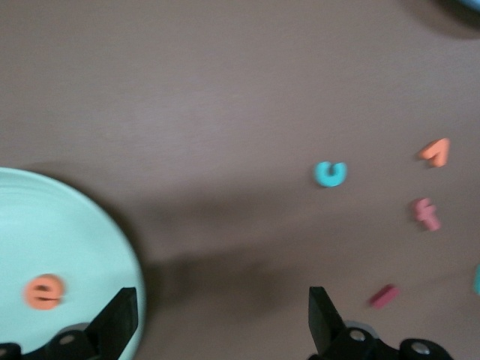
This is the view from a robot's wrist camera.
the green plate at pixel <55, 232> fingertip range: 145mm
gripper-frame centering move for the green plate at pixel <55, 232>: 132mm left / 20mm up
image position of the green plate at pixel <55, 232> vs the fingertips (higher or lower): higher
